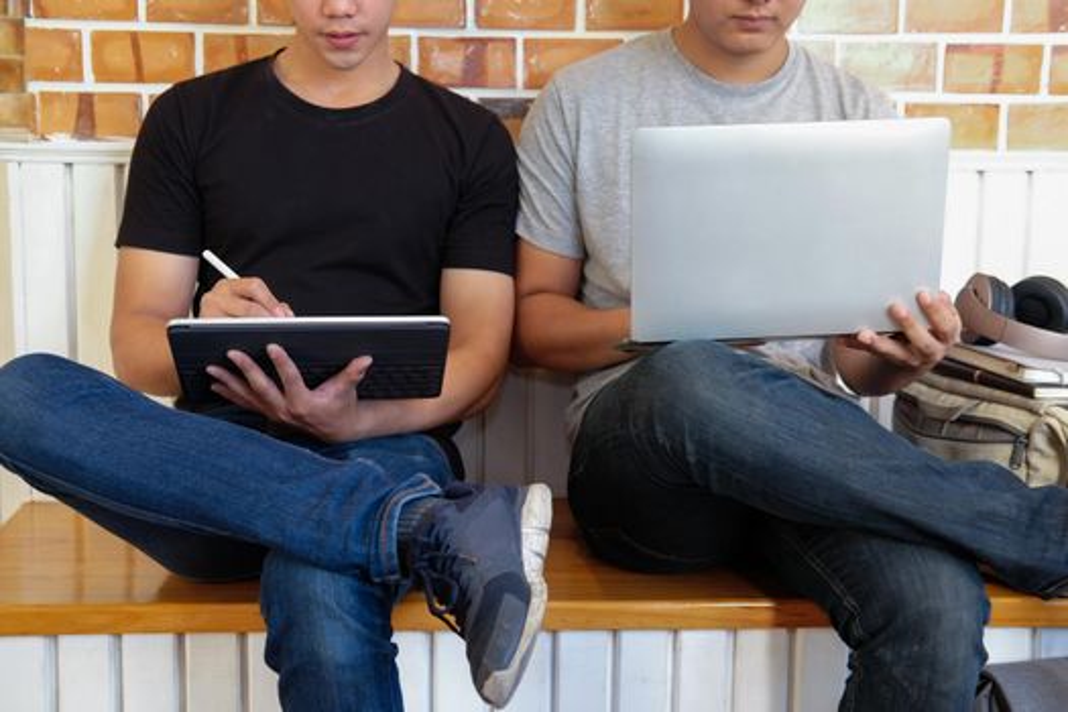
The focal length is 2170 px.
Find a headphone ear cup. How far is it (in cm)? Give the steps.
Position in the image: (997, 306)
Edge pixels: (985, 344), (1003, 283)
Size in pixels = √((1003 − 985)² + (344 − 283)²) = 64 px
Real size ≈ 7.8 cm
Distance = focal length × real size ÷ size in pixels = 2170 × 7.8 ÷ 64 = 264.5 cm
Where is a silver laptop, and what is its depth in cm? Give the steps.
Position in the image: (782, 228)
Edge pixels: (635, 253), (944, 200)
Size in pixels = √((944 − 635)² + (253 − 200)²) = 314 px
Real size ≈ 34.0 cm
Distance = focal length × real size ÷ size in pixels = 2170 × 34.0 ÷ 314 = 235.0 cm
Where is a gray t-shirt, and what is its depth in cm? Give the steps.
Position in the image: (603, 161)
Edge pixels: (525, 239), (818, 60)
Size in pixels = √((818 − 525)² + (239 − 60)²) = 343 px
Real size ≈ 42.9 cm
Distance = focal length × real size ÷ size in pixels = 2170 × 42.9 ÷ 343 = 271.4 cm
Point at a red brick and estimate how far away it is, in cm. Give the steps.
Position in the image: (143, 55)
Edge pixels: (92, 53), (192, 57)
Size in pixels = √((192 − 92)² + (57 − 53)²) = 100 px
Real size ≈ 13.2 cm
Distance = focal length × real size ÷ size in pixels = 2170 × 13.2 ÷ 100 = 286.4 cm
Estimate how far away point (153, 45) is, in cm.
286.1
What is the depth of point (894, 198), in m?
2.36
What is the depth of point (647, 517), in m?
2.42
